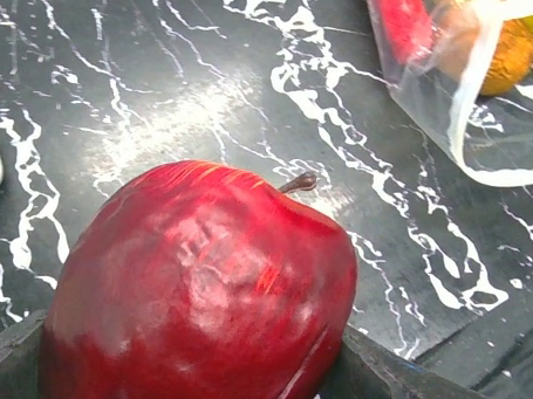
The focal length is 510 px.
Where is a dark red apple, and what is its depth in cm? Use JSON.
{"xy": [200, 311], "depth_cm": 10.1}
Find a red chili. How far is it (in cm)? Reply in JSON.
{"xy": [408, 26], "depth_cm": 33.1}
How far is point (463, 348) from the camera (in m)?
0.316
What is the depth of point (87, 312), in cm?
11.3
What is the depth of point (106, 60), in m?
0.362
